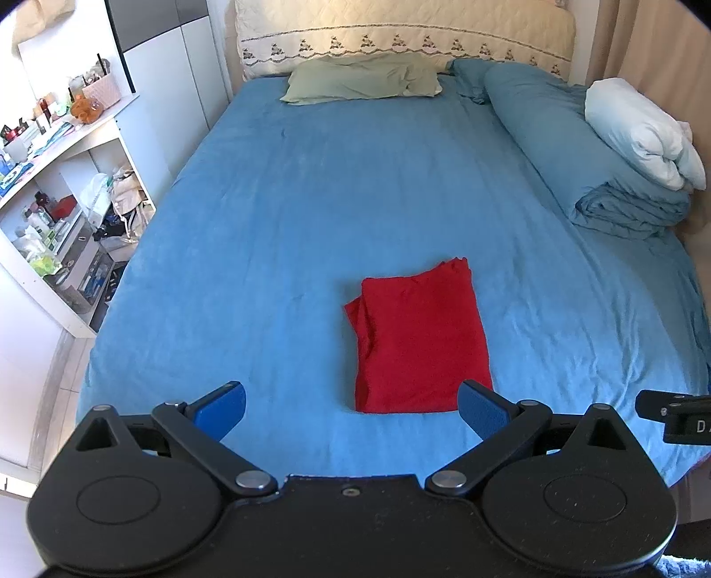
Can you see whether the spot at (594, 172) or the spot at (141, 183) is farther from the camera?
The spot at (141, 183)
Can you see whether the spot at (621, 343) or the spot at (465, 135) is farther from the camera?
The spot at (465, 135)
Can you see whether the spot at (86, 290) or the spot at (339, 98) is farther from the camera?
The spot at (339, 98)
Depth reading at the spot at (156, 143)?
96.5 centimeters
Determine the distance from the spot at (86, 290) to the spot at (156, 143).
62.3 centimeters
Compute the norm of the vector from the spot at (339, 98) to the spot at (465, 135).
55.1 centimeters
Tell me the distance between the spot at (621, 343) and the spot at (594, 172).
41.0 centimeters
